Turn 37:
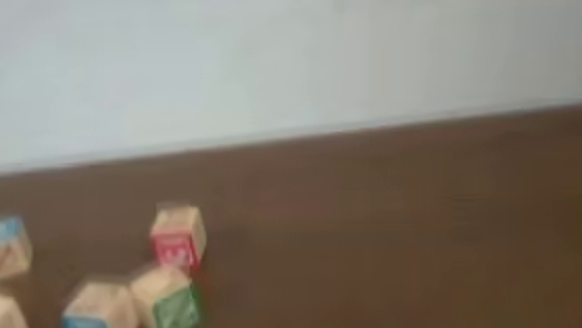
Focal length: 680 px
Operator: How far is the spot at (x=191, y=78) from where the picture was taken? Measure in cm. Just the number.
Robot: 63.0
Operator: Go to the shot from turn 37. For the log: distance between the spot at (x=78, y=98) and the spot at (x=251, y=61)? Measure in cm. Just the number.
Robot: 16.9
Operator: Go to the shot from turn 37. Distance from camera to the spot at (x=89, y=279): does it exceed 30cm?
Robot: yes
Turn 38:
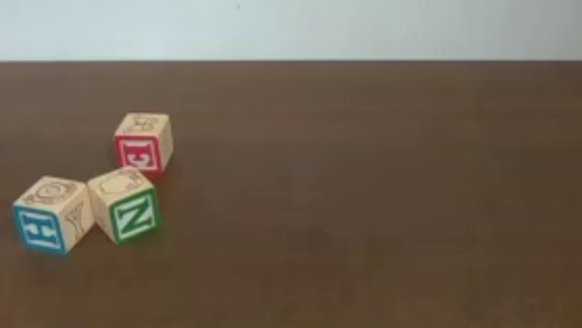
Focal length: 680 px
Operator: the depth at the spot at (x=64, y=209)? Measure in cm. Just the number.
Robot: 38.5
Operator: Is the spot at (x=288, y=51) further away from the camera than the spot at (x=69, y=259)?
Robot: yes
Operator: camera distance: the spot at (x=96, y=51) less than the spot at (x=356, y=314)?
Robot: no
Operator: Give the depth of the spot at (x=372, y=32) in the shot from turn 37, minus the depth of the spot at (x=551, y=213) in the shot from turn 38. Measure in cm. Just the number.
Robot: 18.6
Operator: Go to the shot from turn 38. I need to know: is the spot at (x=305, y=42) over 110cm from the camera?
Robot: no
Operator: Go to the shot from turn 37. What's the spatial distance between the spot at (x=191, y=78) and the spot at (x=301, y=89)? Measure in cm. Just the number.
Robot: 10.3
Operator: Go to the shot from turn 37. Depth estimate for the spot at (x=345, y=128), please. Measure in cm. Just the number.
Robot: 65.0
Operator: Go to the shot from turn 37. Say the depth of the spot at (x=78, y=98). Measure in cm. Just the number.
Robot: 64.5
